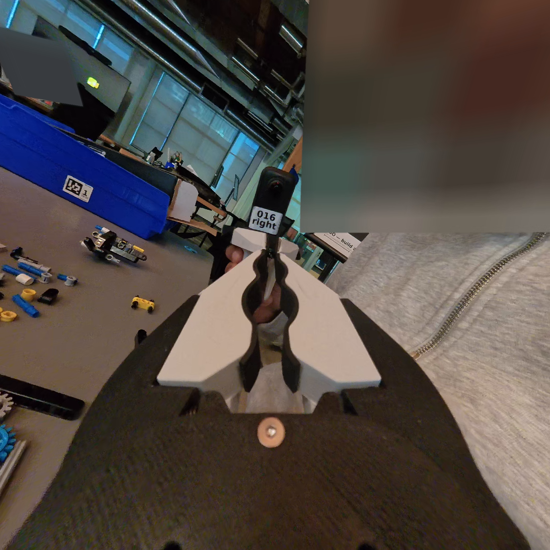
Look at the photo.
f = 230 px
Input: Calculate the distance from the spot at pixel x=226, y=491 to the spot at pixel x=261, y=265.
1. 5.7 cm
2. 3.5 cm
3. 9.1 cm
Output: 3
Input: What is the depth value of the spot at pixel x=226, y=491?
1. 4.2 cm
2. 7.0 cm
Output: 1
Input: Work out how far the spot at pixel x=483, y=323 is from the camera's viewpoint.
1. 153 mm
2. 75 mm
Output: 1
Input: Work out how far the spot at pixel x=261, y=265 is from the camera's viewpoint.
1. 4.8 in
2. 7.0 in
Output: 1
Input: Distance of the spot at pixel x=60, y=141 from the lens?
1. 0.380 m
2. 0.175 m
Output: 1
